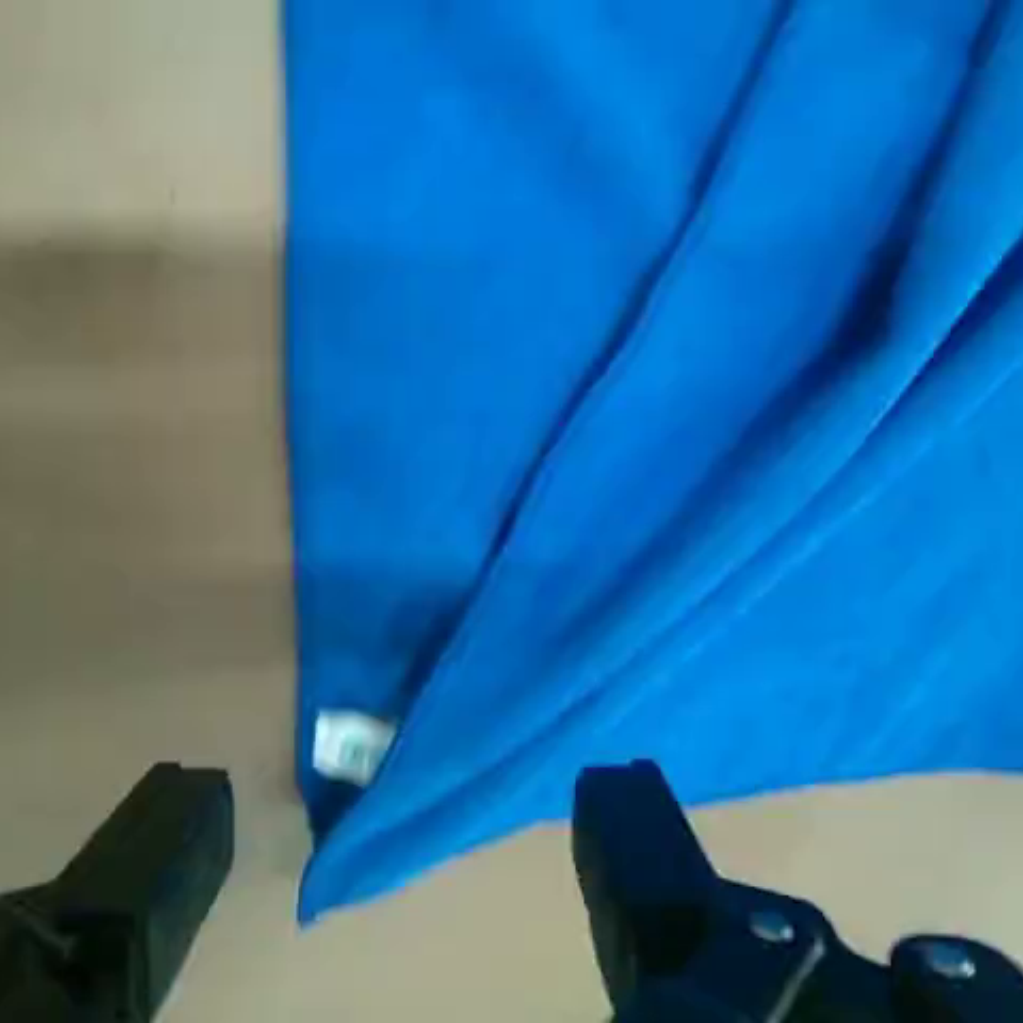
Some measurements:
Question: Left or right: which direction should I push the cloth at pixel (715,320) to close its gap with the photo's centre line?
Answer: Left

Question: Starting from the centre of the picture, which direction leads away from the small white tag at pixel (354,740), right or left?
Answer: Right

